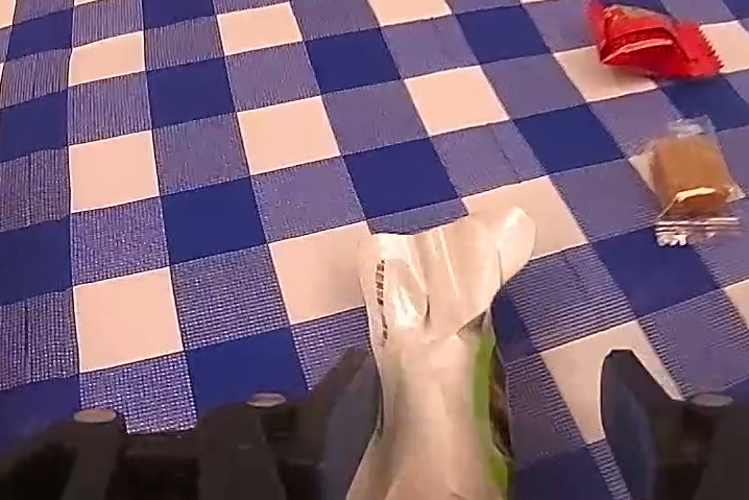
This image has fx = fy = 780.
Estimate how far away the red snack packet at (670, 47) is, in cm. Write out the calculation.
Actual size ≈ 4.7 cm
Opposite edges: (590, 28), (717, 59)
Size in pixels = sqrt((717 - 590)^2 + (59 - 28)^2) = 131 px
Depth = focal length * actual size / size in pixels = 780 * 4.7 / 131 = 28.0 cm
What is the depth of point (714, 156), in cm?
22.5
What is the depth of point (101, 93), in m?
0.238
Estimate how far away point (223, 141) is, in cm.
22.7
